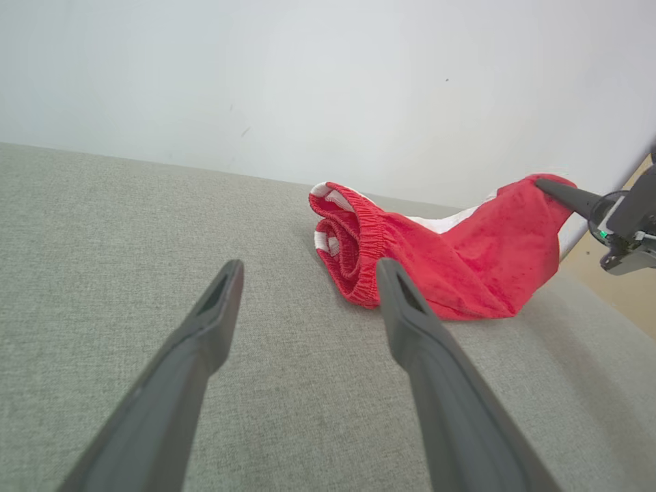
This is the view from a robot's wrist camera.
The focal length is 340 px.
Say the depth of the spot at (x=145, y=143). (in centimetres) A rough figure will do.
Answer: 54 centimetres
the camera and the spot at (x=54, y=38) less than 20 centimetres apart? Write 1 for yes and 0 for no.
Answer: 0
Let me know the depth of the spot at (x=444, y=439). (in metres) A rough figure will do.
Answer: 0.06 metres
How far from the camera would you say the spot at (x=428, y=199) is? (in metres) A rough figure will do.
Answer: 0.84 metres
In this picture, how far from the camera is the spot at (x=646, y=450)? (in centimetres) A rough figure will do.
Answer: 27 centimetres
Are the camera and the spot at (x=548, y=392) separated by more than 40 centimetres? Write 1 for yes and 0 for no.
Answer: 0
